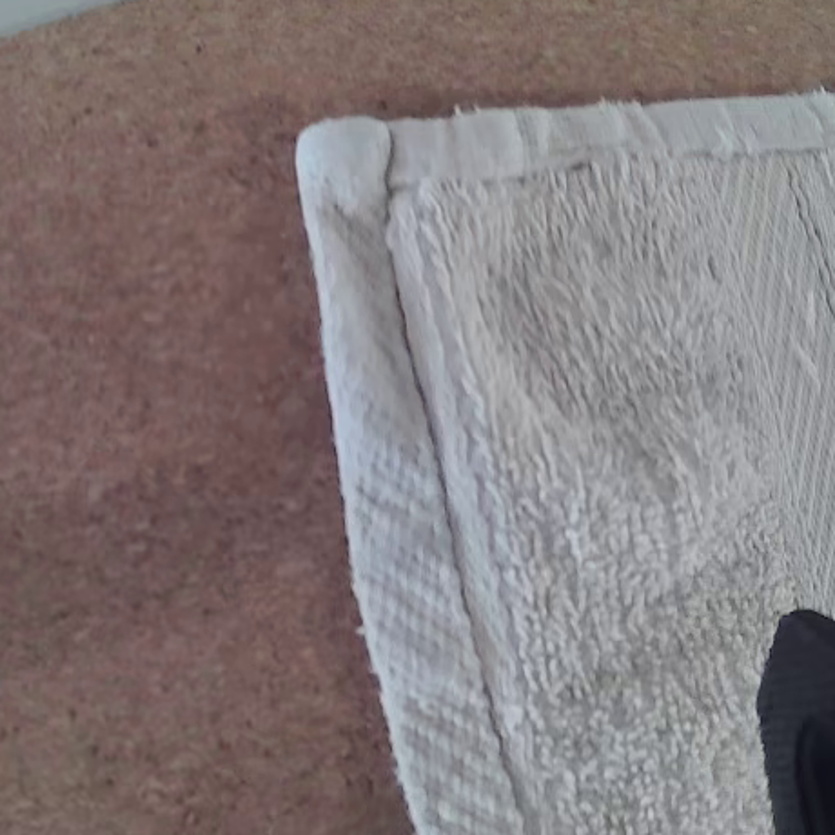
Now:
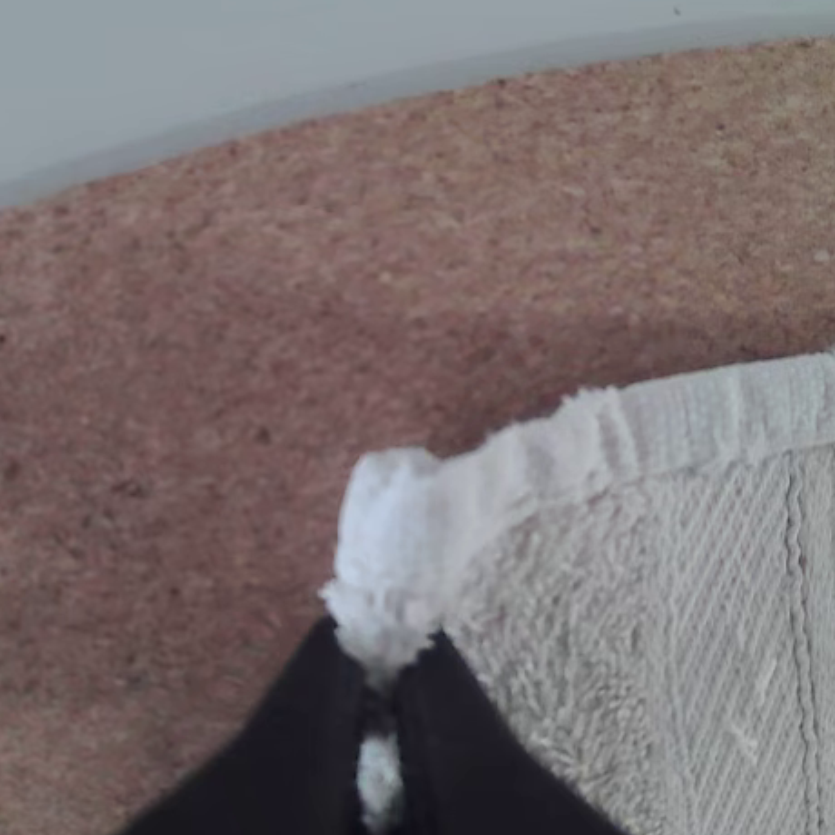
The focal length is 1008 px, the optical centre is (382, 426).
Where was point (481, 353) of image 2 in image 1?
[530, 70]
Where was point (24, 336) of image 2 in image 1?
[215, 54]
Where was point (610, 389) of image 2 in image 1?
[622, 109]
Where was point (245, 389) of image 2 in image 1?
[372, 84]
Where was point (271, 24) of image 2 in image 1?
out of view
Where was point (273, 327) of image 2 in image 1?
[389, 50]
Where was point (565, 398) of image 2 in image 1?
[590, 108]
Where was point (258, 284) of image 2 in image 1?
[379, 26]
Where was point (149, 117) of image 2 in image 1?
out of view
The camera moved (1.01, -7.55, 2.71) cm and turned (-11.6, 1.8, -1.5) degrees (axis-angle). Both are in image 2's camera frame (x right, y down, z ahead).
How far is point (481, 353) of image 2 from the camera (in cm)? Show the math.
Match in image 1: (530, 70)
Lens distortion: too large to triangulate
Depth ≈ 10.6 cm
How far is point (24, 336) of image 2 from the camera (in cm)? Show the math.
Match in image 1: (215, 54)
Lens distortion: too large to triangulate
Depth ≈ 10.0 cm
